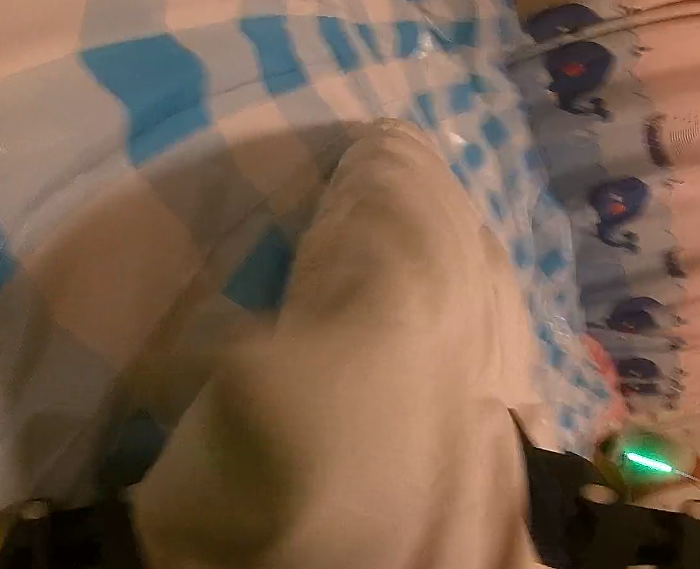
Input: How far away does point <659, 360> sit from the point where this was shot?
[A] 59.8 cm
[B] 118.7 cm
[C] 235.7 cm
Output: B
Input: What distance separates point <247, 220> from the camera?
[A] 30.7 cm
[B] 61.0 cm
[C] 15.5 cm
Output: C
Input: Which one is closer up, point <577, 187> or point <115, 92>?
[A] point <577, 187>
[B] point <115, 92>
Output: B
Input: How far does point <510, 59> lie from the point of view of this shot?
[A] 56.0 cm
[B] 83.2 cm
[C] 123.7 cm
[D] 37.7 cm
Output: B
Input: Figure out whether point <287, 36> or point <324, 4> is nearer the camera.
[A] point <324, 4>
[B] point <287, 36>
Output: B
